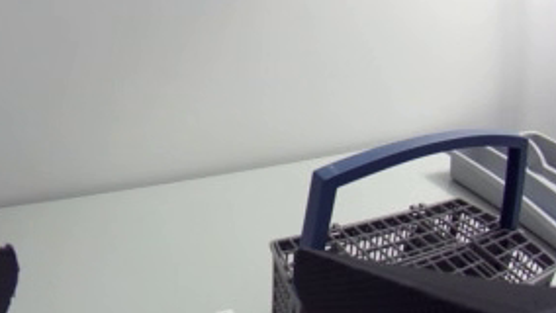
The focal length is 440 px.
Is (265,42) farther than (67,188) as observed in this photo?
Yes

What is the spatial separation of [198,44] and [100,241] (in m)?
0.368

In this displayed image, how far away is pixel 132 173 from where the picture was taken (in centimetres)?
75.2

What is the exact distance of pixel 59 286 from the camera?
18.47 inches

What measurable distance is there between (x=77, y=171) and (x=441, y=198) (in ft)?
2.039

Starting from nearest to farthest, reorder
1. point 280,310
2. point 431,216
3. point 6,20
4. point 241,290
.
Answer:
point 280,310, point 431,216, point 241,290, point 6,20

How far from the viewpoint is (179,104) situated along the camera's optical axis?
0.750 meters

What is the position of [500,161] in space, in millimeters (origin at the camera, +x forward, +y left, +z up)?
(736, -409, -10)

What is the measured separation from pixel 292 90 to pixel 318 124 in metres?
0.092

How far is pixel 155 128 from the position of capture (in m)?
0.744

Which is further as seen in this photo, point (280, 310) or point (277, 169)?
point (277, 169)

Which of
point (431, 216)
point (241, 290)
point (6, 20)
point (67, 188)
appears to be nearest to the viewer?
point (431, 216)

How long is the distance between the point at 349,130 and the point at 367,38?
192mm

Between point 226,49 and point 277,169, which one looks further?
point 277,169

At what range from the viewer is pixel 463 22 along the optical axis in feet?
3.236

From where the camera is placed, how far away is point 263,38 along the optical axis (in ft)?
2.551

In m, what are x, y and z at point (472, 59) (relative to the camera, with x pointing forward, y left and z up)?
(1.037, -0.507, 0.233)

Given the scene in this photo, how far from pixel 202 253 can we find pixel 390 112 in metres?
0.574

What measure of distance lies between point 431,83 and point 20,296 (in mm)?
925

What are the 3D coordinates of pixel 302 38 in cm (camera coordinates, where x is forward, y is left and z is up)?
(81.1, -5.2, 21.8)

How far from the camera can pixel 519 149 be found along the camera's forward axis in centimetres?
34.2

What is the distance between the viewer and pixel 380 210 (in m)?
0.673

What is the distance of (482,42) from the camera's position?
1.036m
